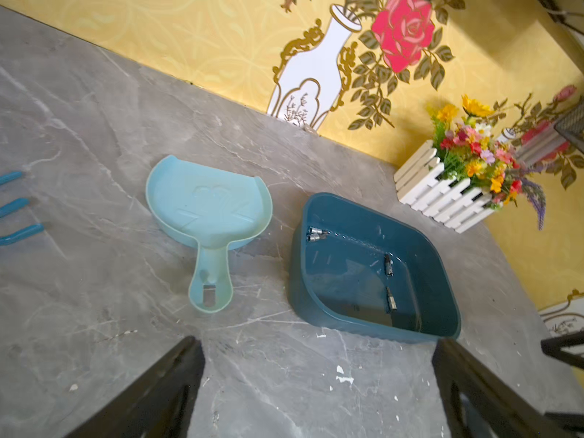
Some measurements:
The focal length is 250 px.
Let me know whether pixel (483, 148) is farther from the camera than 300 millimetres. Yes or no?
yes
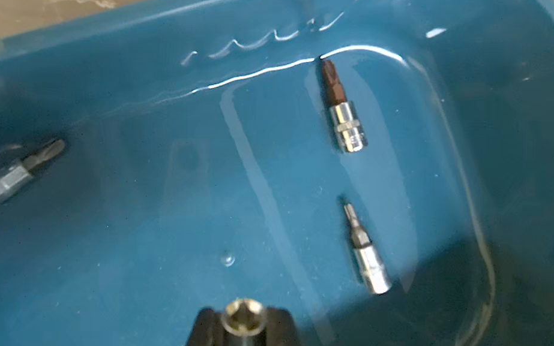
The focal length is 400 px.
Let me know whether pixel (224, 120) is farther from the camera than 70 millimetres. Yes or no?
yes
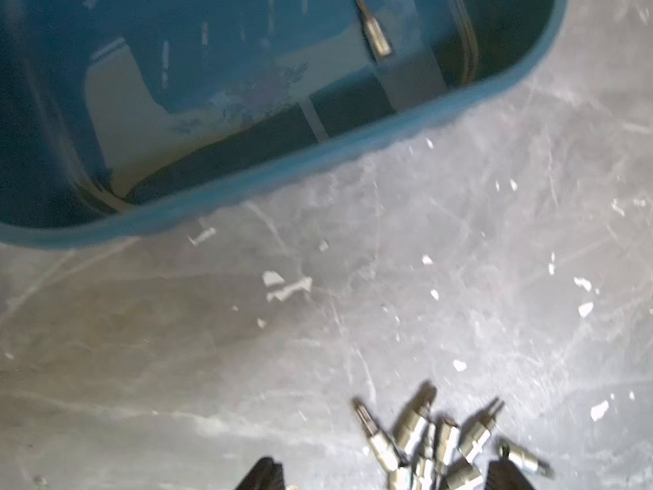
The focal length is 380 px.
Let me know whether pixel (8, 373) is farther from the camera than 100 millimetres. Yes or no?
yes
